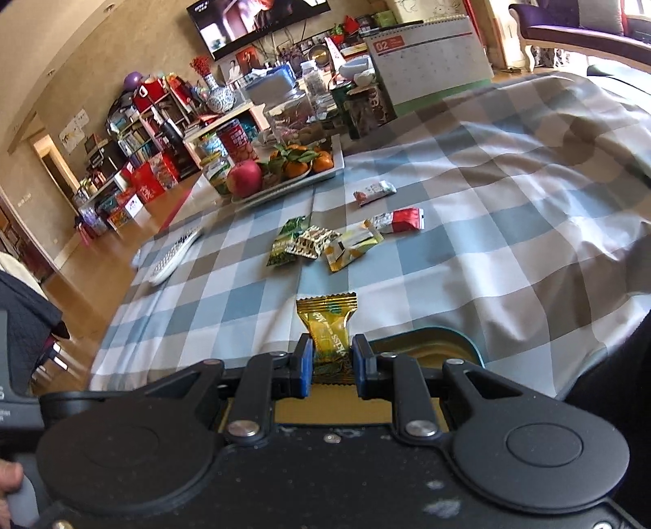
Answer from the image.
### what is distance of the spot at pixel (290, 196) to the camera
Report lengths in feet. Use a full sentence.
The z-distance from the camera to the spot at pixel (290, 196) is 2 feet.

### As seen in the photo, which lies farther from the camera: the spot at pixel (481, 79) or the spot at pixel (228, 105)? Use a full sentence.
From the camera's viewpoint, the farther of the spot at pixel (481, 79) and the spot at pixel (228, 105) is the spot at pixel (228, 105).

### Which sits further from the lens, the spot at pixel (490, 51) or the spot at pixel (119, 223)? Use a full sentence.
Seen from the camera, of the spot at pixel (119, 223) and the spot at pixel (490, 51) the further one is the spot at pixel (119, 223).

### Please report the distance between the lens and the spot at pixel (105, 127). Report lengths in feet. Use a full sentence.
The distance between the lens and the spot at pixel (105, 127) is 8 feet.

